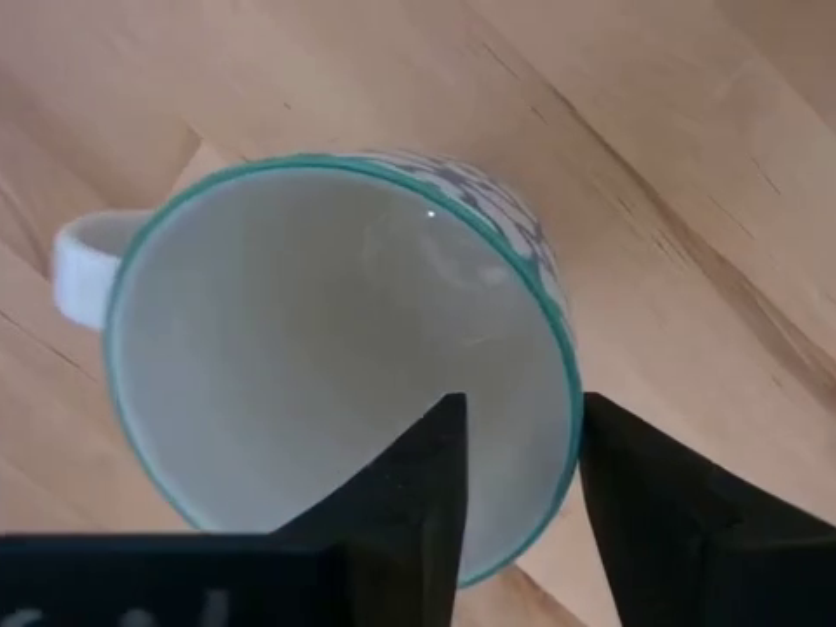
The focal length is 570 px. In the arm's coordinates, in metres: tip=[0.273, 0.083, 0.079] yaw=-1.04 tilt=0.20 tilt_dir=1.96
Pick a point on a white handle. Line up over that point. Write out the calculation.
White handle: pixel (93, 237)
Spot straight below the gripper: (558, 289)
Offset right in the image ~ -0.090 m
Offset up in the image ~ 0.031 m
Image right, in the arm's axes = (cos(yaw), sin(yaw)) = (cos(-1.04), sin(-1.04)) = (0.506, -0.862)
Image up, in the arm's axes = (-sin(yaw), cos(yaw)) = (0.862, 0.506)
Move = offset right * image right + offset up * image up = -0.090 * (0.506, -0.862) + 0.031 * (0.862, 0.506) = (-0.019, 0.093) m
Goal = tip + move = (0.273, 0.083) + (-0.019, 0.093) = (0.254, 0.176) m
Distance to move = sqrt((-0.019)**2 + 0.093**2) = 0.095 m
Already lined up (within 0.02 m)? 0.095 >= 0.02, so no
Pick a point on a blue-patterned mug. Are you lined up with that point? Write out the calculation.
Blue-patterned mug: pixel (248, 394)
Spot straight below the gripper: (558, 289)
Offset right in the image ~ -0.065 m
Offset up in the image ~ -0.006 m
Image right, in the arm's axes = (cos(yaw), sin(yaw)) = (cos(-1.04), sin(-1.04)) = (0.506, -0.862)
Image up, in the arm's axes = (-sin(yaw), cos(yaw)) = (0.862, 0.506)
Move = offset right * image right + offset up * image up = -0.065 * (0.506, -0.862) + (-0.006) * (0.862, 0.506) = (-0.038, 0.053) m
Goal = tip + move = (0.273, 0.083) + (-0.038, 0.053) = (0.235, 0.136) m
Distance to move = sqrt((-0.038)**2 + 0.053**2) = 0.065 m
Lined up (within 0.02 m)? 0.065 >= 0.02, so no
